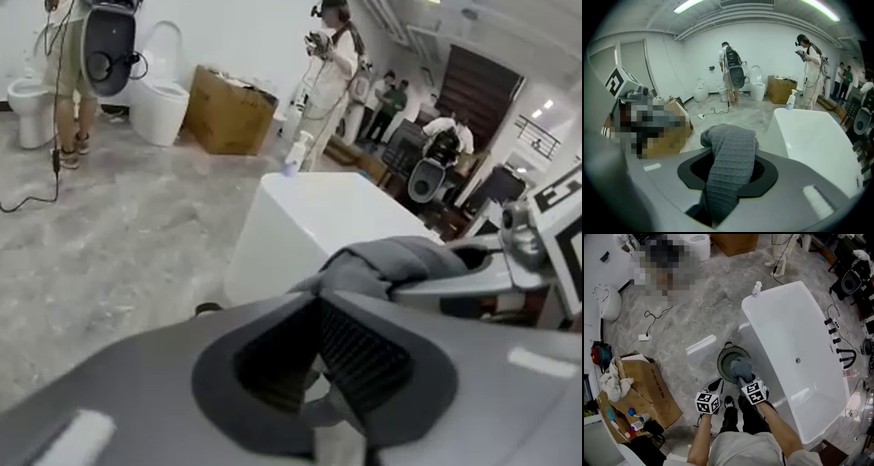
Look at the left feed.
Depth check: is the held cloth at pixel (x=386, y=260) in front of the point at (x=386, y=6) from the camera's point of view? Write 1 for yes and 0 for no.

1

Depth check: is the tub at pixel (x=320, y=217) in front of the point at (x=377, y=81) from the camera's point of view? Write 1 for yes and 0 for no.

1

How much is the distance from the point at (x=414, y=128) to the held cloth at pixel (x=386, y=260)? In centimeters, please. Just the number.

339.2

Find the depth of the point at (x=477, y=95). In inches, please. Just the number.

97.6

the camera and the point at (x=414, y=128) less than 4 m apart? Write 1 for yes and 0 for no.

1

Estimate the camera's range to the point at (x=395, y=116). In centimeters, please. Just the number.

391.9

